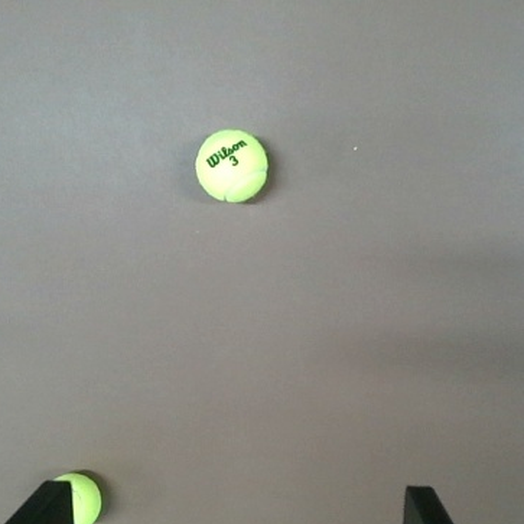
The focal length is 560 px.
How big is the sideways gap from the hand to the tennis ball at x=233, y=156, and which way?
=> 0.028 m to the left
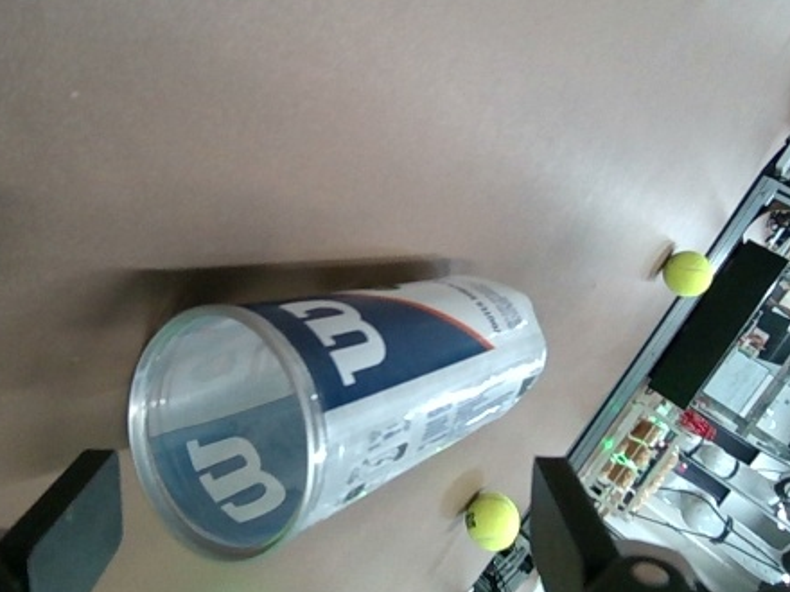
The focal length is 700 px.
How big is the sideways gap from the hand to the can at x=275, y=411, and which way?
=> 0.018 m to the left
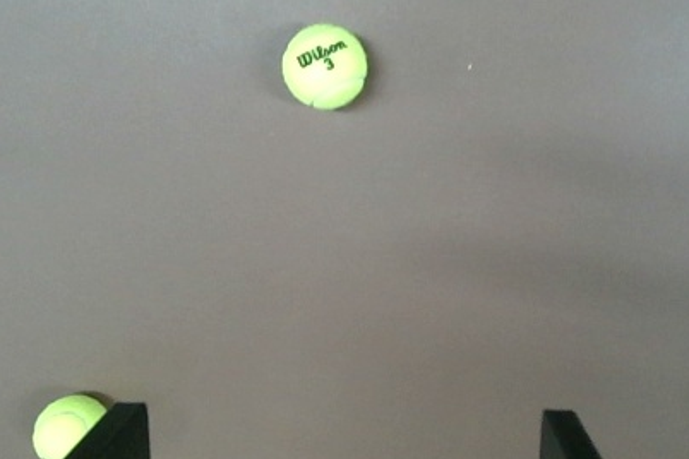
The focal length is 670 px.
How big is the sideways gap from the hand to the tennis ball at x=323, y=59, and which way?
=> 0.041 m to the left
